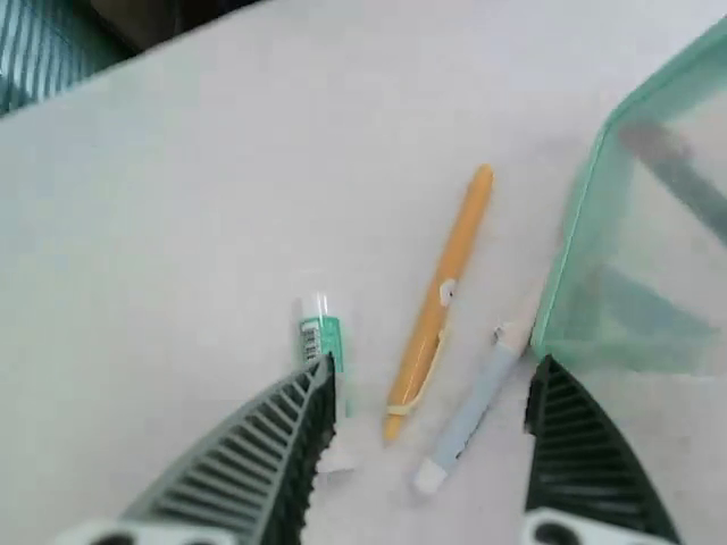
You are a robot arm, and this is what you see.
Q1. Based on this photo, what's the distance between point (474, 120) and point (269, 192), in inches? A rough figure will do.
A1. Looks like 5 inches.

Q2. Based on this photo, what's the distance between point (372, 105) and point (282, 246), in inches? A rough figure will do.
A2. Looks like 4 inches.

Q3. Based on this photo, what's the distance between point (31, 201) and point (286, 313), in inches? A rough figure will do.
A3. Looks like 10 inches.

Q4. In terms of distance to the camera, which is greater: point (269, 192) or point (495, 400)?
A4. Point (269, 192) is farther.

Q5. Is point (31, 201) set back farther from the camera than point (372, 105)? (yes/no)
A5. yes

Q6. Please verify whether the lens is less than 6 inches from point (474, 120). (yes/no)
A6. no

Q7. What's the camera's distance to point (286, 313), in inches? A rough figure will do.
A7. That's 11 inches.

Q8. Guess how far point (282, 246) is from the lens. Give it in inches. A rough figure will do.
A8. Around 12 inches.

